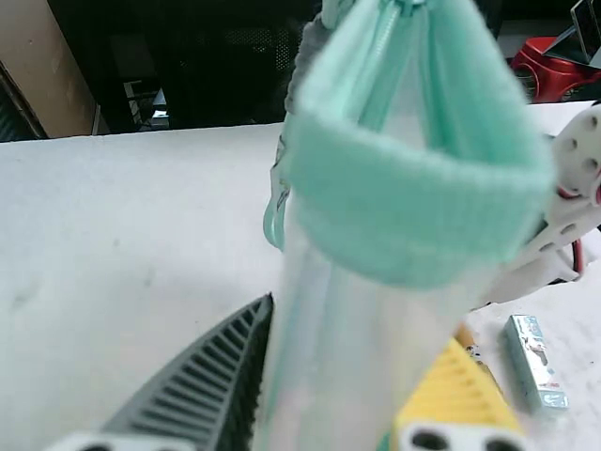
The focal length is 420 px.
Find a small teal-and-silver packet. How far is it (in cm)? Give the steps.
Position in the image: (535, 363)
Opposite edges: (514, 314), (550, 408)
Span in pixels = √((550 − 514)² + (408 − 314)²) = 101 px
Physical span ≈ 5.7 cm
Distance = focal length × physical span / span in pixels = 420 × 5.7 / 101 = 23.7 cm
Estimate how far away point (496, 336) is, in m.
0.272
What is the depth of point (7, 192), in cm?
36.5
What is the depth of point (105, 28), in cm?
148.0
